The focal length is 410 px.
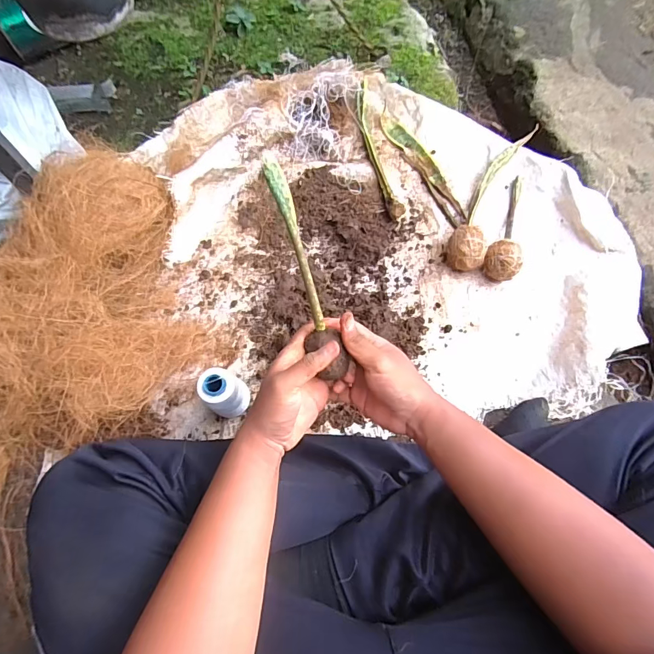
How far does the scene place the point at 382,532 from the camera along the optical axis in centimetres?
44.1

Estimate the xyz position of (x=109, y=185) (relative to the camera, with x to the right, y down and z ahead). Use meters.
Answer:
(-0.317, -0.205, 0.593)

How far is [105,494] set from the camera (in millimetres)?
407

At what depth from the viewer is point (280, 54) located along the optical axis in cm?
82.7

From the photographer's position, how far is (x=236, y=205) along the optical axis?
70.5 centimetres

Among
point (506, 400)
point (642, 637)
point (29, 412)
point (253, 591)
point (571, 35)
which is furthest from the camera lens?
point (571, 35)

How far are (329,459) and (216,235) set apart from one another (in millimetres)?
412

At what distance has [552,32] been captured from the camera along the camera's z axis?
872 millimetres

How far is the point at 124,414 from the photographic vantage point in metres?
0.53

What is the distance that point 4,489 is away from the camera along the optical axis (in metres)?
0.54

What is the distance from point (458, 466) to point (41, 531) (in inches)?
16.29

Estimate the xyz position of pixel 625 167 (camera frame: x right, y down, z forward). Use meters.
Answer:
(0.549, -0.293, 0.750)

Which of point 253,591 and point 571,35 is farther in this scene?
point 571,35

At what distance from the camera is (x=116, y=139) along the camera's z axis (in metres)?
0.75

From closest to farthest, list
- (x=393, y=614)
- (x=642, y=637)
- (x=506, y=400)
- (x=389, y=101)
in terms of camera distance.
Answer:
(x=642, y=637) → (x=393, y=614) → (x=506, y=400) → (x=389, y=101)

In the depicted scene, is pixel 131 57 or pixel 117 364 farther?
pixel 131 57

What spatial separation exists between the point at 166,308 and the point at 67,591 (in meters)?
0.38

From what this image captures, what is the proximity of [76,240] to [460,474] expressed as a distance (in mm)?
565

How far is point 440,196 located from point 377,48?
363mm

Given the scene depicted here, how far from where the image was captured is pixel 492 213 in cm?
73.0

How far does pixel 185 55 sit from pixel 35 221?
1.621 ft

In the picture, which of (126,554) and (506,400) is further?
(506,400)

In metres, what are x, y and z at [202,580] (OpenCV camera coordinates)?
(-0.106, 0.216, 0.348)
